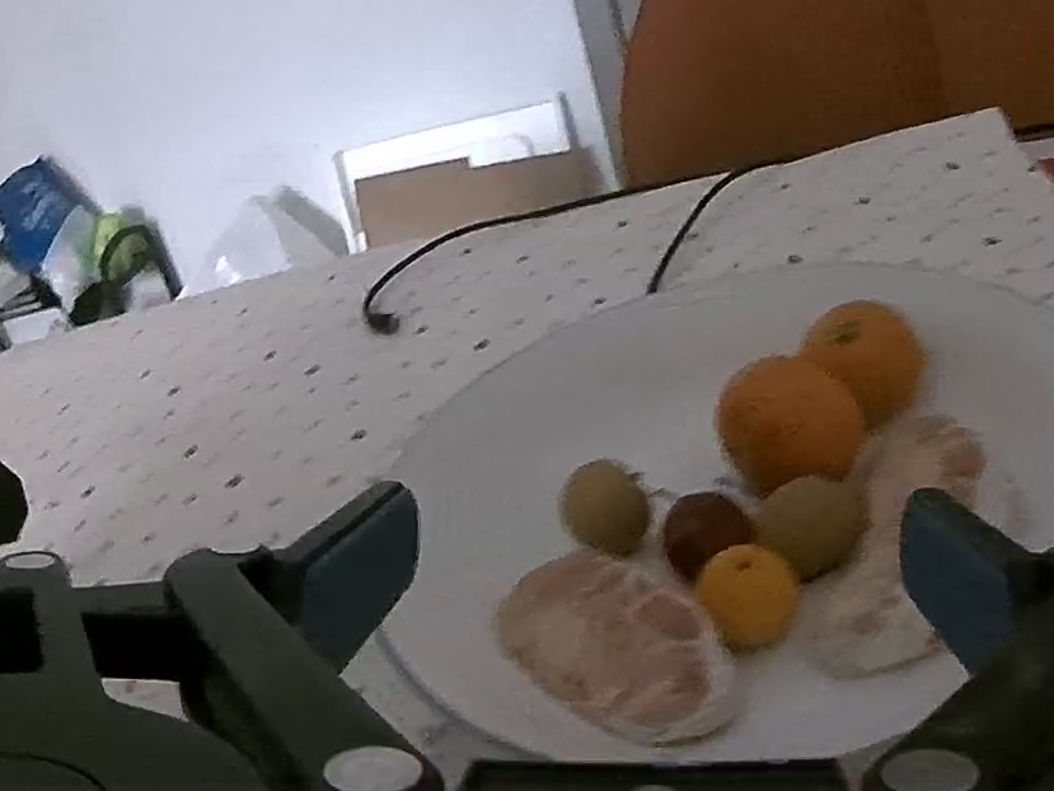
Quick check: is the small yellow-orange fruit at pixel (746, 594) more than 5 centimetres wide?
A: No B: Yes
A
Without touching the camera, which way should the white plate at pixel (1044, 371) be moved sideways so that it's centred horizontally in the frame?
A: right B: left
B
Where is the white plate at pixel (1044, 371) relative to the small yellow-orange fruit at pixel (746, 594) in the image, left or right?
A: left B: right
B
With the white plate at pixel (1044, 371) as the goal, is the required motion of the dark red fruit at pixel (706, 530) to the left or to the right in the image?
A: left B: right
B
